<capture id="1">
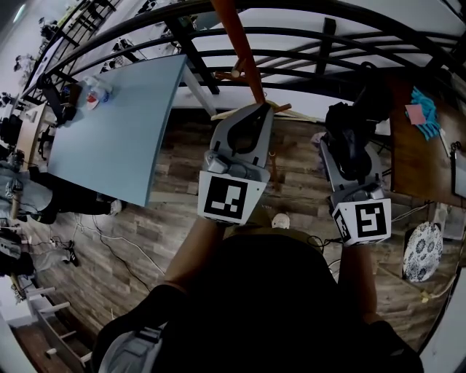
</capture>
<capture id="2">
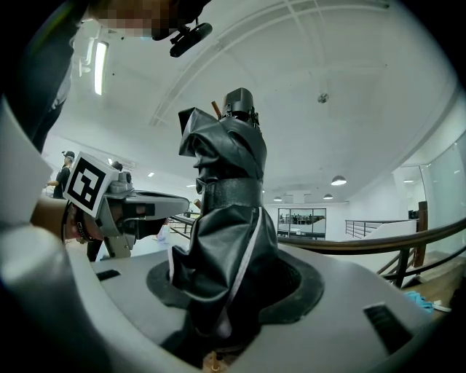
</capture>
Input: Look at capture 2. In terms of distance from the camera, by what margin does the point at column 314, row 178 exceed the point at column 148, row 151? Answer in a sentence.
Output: The offset in depth of the point at column 314, row 178 relative to the point at column 148, row 151 is 1.03 meters.
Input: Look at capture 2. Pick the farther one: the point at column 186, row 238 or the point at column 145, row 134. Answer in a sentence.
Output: Looking at the point at column 186, row 238 and the point at column 145, row 134, the one further back is the point at column 145, row 134.
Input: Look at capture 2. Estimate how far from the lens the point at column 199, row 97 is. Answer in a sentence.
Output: The distance from the camera to the point at column 199, row 97 comes out to 2.06 meters.
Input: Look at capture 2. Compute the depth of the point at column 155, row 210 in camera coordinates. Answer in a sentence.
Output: The distance from the camera to the point at column 155, row 210 comes out to 0.15 meters.
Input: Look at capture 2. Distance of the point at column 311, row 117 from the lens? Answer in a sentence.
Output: The z-distance from the camera to the point at column 311, row 117 is 2.14 meters.
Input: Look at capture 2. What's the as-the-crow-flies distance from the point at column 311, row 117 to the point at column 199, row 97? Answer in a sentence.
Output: As the crow flies, the point at column 311, row 117 to the point at column 199, row 97 is 2.75 meters.
